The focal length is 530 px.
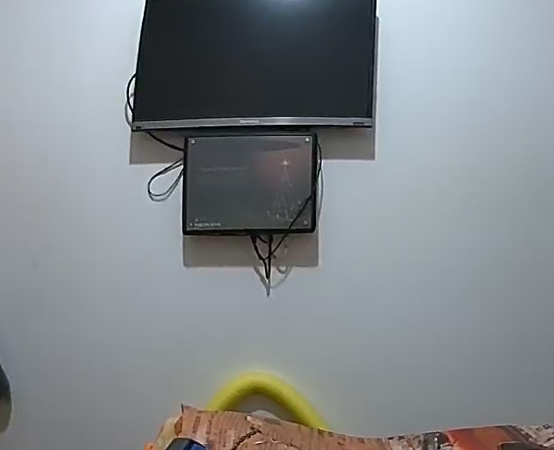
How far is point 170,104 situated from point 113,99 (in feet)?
0.75

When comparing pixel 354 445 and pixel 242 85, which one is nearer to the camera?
pixel 354 445

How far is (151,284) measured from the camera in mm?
1616

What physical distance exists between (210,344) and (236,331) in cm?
9.2

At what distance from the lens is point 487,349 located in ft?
5.19

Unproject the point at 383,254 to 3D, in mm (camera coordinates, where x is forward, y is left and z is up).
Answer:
(1598, -322, -90)

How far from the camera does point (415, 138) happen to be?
1.60 meters

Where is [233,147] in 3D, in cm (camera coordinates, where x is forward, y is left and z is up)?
(154.3, 13.3, 22.4)

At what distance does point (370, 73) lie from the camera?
1541 mm

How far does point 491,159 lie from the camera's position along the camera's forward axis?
1.59 metres

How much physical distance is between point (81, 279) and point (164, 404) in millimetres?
471

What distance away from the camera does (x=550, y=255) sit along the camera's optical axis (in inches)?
62.28

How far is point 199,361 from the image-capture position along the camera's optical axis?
1.61 m

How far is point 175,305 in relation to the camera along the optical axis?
1.61 m

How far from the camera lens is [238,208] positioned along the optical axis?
153.8cm

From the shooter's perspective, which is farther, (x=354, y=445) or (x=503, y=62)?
(x=503, y=62)

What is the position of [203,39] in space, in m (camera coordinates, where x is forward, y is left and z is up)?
(1.552, 0.247, 0.559)

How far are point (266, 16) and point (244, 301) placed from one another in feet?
2.83

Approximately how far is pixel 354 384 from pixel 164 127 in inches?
38.32

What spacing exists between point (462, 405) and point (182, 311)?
0.95m
